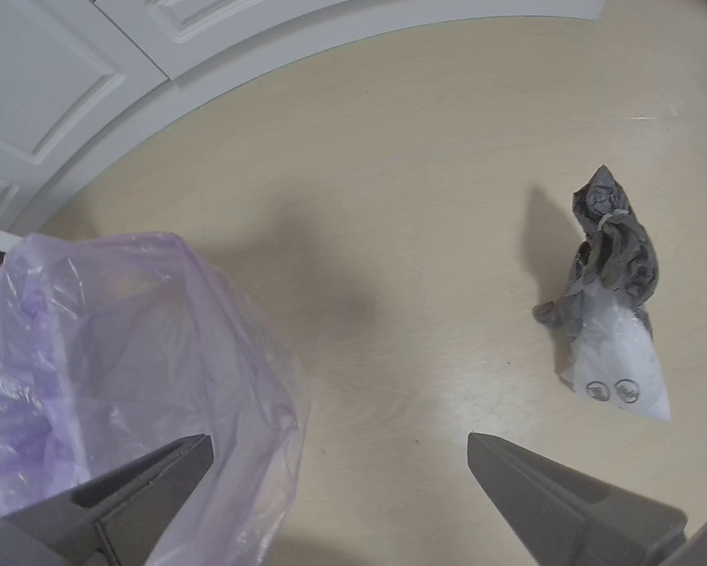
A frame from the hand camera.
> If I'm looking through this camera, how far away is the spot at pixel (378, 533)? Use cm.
Approx. 23.8 cm
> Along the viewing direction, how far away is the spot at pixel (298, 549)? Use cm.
Approx. 24.5 cm
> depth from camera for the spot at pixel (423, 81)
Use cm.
Approx. 33.8 cm
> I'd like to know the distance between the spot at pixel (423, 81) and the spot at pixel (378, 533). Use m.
Approx. 0.568 m
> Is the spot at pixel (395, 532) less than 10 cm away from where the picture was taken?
No
